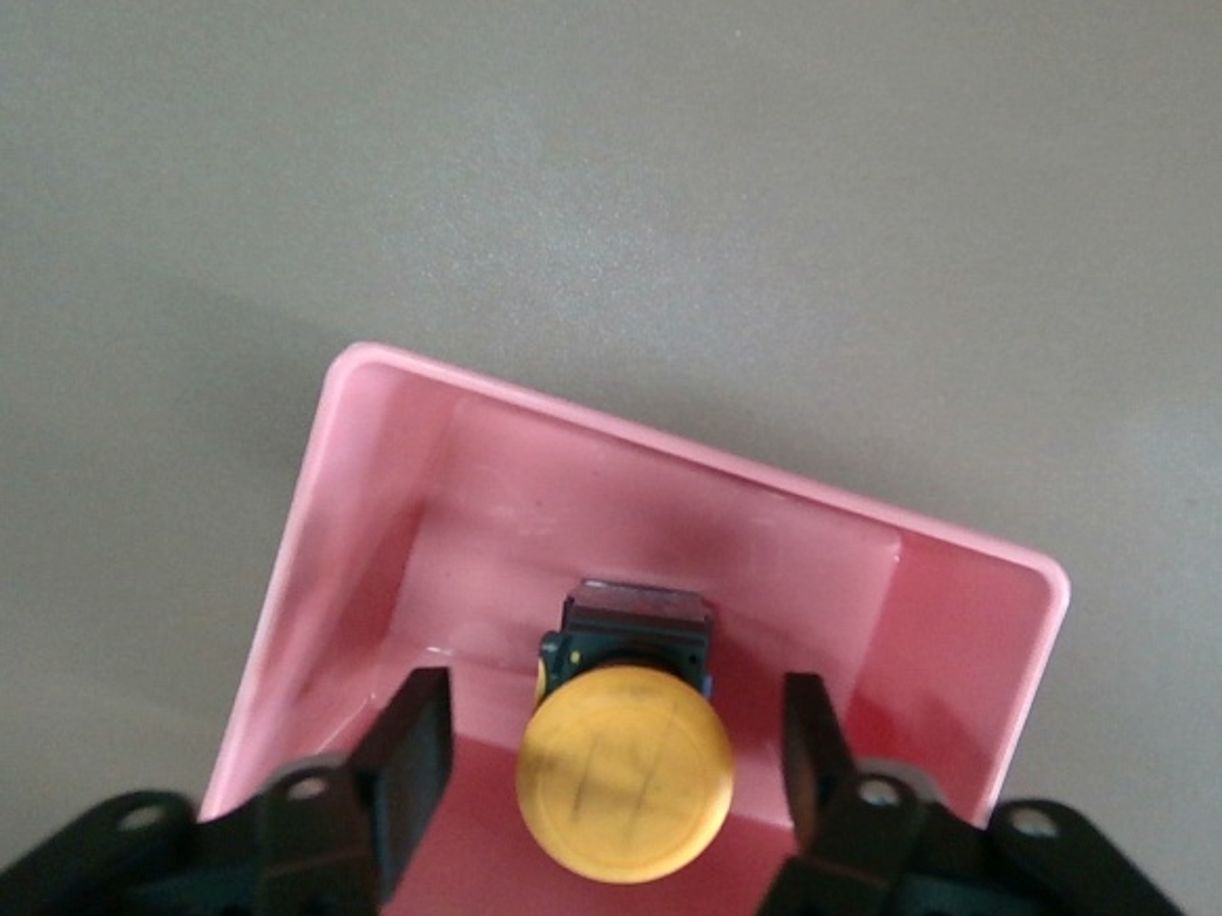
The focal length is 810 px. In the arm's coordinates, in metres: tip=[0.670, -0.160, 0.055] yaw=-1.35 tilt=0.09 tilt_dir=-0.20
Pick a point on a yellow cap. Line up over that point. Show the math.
Yellow cap: pixel (625, 774)
Where the gripper would land: (622, 711)
Error right in the image ≈ 0.001 m
Error up in the image ≈ -0.001 m
Image right, in the arm's axes = (cos(yaw), sin(yaw)) = (cos(-1.35), sin(-1.35)) = (0.219, -0.976)
Image up, in the arm's axes = (-sin(yaw), cos(yaw)) = (0.976, 0.219)
Move = error right × image right + error up × image up = 0.001 × (0.219, -0.976) + (-0.001) × (0.976, 0.219) = (-0.001, -0.001) m
Goal = tip + move = (0.670, -0.160) + (-0.001, -0.001) = (0.669, -0.161) m
Distance to move = √((-0.001)² + (-0.001)²) = 0.001 m
Lined up to begin with (within 0.02 m)? 0.001 < 0.02, so yes
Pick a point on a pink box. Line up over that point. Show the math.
Pink box: pixel (457, 497)
Where the gripper would land: (622, 711)
Error right in the image ≈ -0.045 m
Error up in the image ≈ 0.037 m
Image right, in the arm's axes = (cos(yaw), sin(yaw)) = (cos(-1.35), sin(-1.35)) = (0.219, -0.976)
Image up, in the arm's axes = (-sin(yaw), cos(yaw)) = (0.976, 0.219)
Move = error right × image right + error up × image up = -0.045 × (0.219, -0.976) + 0.037 × (0.976, 0.219) = (0.026, 0.052) m
Goal = tip + move = (0.670, -0.160) + (0.026, 0.052) = (0.696, -0.108) m
Distance to move = √(0.026² + 0.052²) = 0.058 m
Lined up to begin with (within 0.02 m)? 0.058 ≥ 0.02, so no
